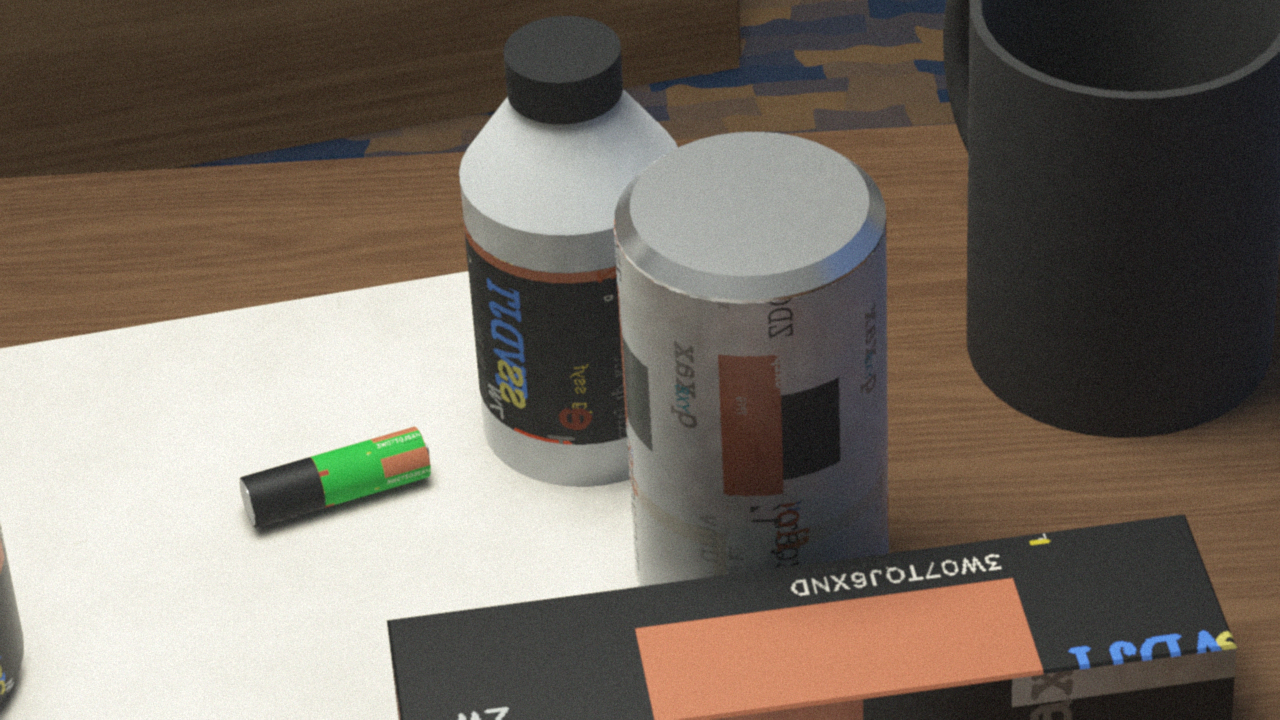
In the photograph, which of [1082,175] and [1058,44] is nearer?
[1082,175]

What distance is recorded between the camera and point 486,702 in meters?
0.918

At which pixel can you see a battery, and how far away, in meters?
(335, 476), 1.028 meters

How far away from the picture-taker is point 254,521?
1025mm

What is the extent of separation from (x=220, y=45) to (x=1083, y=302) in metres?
1.226

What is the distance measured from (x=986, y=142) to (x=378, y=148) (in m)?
1.247

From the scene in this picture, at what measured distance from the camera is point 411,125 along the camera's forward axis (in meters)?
2.248

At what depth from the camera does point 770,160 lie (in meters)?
0.944

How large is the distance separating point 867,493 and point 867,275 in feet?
0.225

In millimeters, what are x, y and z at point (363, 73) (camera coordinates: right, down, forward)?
(-159, -165, 2217)

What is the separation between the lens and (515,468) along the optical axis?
1.044 m

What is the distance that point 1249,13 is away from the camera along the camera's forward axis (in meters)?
1.034

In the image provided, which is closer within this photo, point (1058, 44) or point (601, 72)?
point (601, 72)

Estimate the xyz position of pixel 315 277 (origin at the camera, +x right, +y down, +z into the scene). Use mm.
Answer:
(-94, -24, 1118)

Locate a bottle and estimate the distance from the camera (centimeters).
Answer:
(554,251), 98.8 centimeters

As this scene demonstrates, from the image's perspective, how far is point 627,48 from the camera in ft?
7.383

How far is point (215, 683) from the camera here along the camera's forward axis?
98.6 centimetres

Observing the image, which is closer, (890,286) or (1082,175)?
(1082,175)

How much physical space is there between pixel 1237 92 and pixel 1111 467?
0.376 feet
